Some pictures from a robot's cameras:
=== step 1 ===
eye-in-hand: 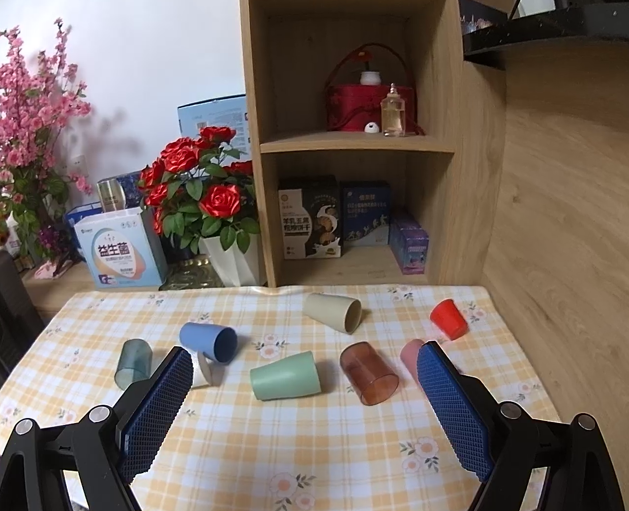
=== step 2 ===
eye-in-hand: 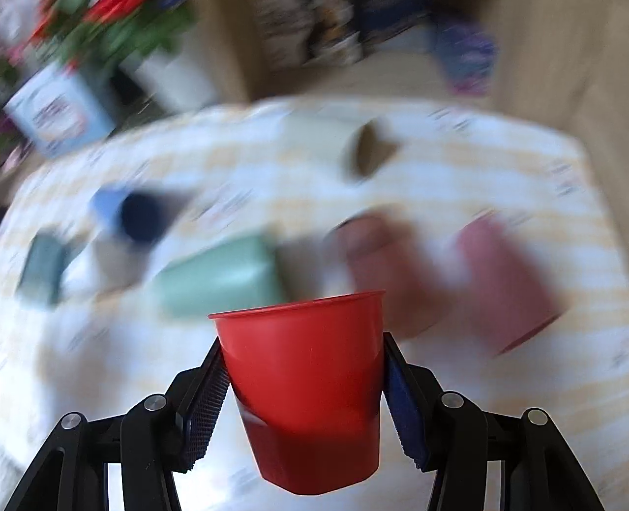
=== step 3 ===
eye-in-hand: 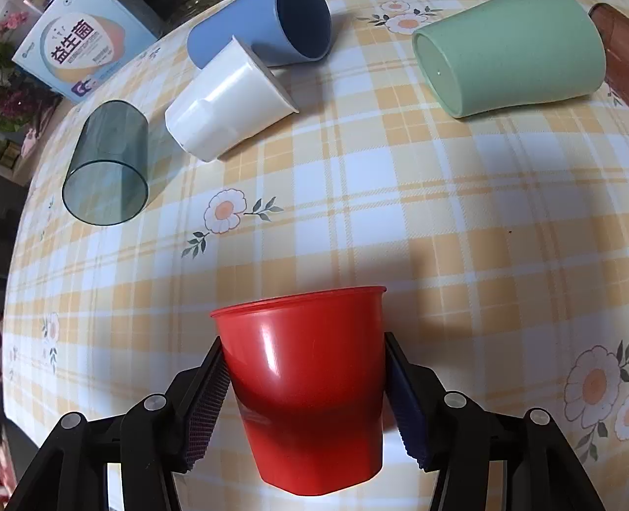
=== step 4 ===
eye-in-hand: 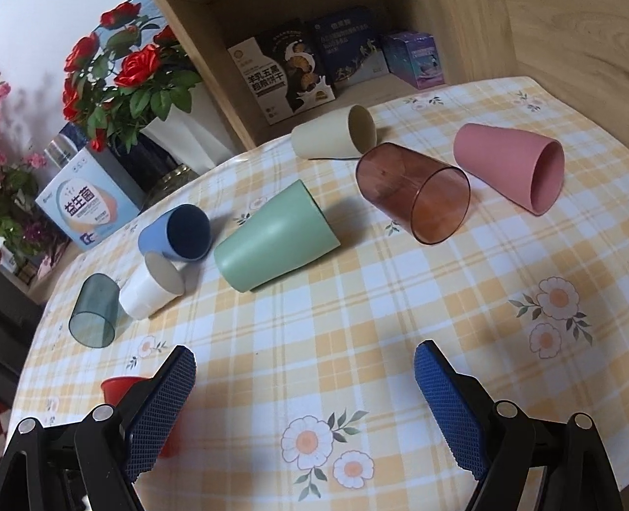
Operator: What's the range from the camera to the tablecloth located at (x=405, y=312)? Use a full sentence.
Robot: The range from the camera to the tablecloth located at (x=405, y=312) is 8.7 inches.
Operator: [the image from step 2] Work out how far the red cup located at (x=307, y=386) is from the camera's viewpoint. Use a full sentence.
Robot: The red cup located at (x=307, y=386) sits 3.2 inches from the camera.
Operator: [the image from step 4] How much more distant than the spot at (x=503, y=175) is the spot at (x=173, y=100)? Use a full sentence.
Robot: How much farther the spot at (x=173, y=100) is than the spot at (x=503, y=175) from the camera: 5.7 inches.
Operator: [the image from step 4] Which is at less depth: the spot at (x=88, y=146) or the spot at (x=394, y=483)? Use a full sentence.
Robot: From the camera's viewpoint, the closer of the spot at (x=88, y=146) and the spot at (x=394, y=483) is the spot at (x=394, y=483).
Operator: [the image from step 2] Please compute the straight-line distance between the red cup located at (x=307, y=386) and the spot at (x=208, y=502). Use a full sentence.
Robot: The actual distance between the red cup located at (x=307, y=386) and the spot at (x=208, y=502) is close to 8.6 inches.
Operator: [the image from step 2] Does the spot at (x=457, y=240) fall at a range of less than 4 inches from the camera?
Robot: No
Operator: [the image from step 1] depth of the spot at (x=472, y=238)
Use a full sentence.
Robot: Seen from the camera, the spot at (x=472, y=238) lies at a depth of 26.2 inches.
